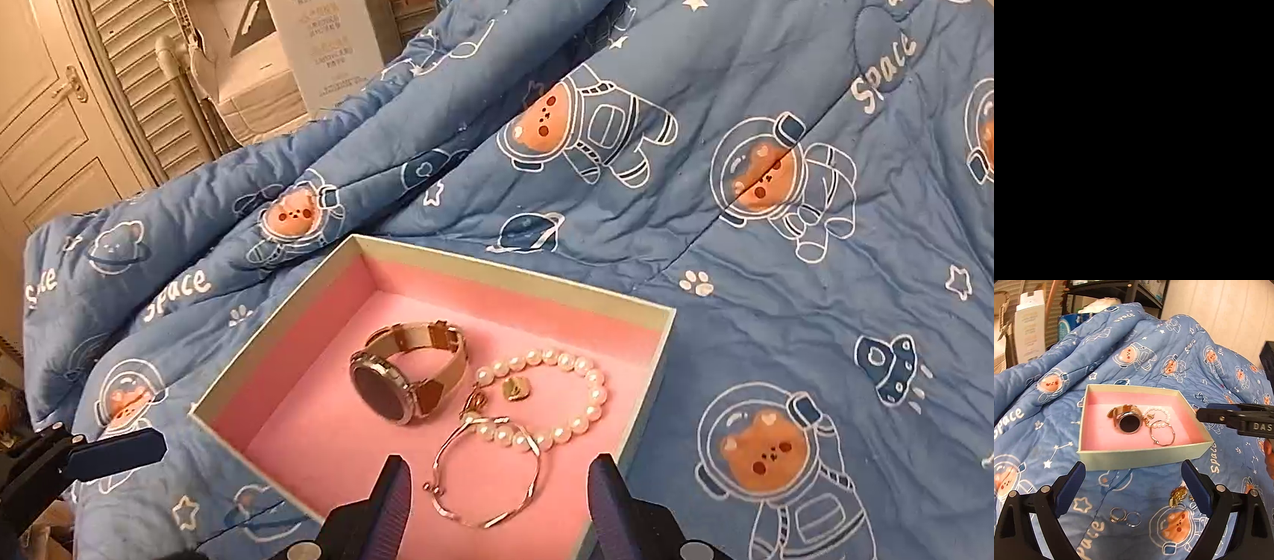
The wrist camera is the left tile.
Can the hand, opened 30 mm, get around the rose-gold watch at column 402, row 378?
=> No
Hey, which is nearer the camera, the rose-gold watch at column 402, row 378 or the white carton at column 320, row 6?
=> the rose-gold watch
What distance separates the quilt at column 833, row 311 from the camera? A rough figure will do.
=> 226 mm, roughly.
In the actual world, the rose-gold watch at column 402, row 378 is how far from the quilt at column 833, row 311? A rough figure will do.
=> roughly 255 mm
